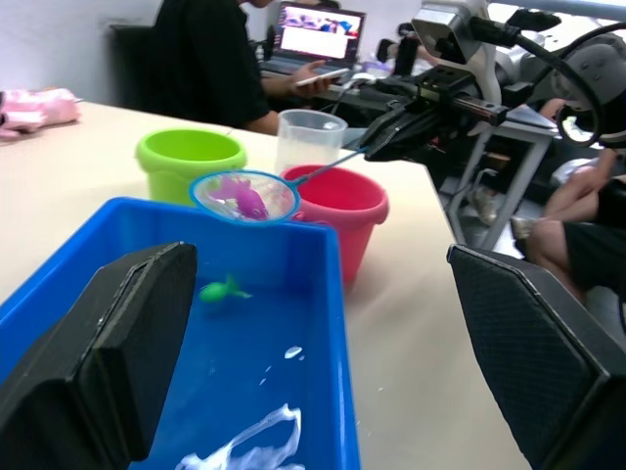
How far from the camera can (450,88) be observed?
0.294 m

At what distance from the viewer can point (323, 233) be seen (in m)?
0.315

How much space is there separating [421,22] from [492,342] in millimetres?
262

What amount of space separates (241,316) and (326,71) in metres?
0.965

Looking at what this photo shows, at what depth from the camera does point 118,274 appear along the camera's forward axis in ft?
0.236

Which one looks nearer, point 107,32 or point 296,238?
point 296,238

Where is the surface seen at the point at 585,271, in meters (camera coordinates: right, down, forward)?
(0.695, 0.088, 0.943)

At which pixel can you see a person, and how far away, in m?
[211,58], 0.866 m

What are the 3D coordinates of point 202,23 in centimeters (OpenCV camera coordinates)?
(-23.1, -47.3, 84.8)

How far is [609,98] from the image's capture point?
0.309m

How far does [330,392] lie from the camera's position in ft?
0.657

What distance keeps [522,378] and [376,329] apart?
285 millimetres

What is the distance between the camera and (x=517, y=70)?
1.068ft

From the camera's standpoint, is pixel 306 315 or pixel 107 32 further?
pixel 107 32

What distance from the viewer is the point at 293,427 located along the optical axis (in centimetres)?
23.7

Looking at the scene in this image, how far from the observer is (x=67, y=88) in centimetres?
82.9

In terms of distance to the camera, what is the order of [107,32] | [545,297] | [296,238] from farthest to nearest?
[107,32], [296,238], [545,297]

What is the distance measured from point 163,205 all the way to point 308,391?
0.626 feet
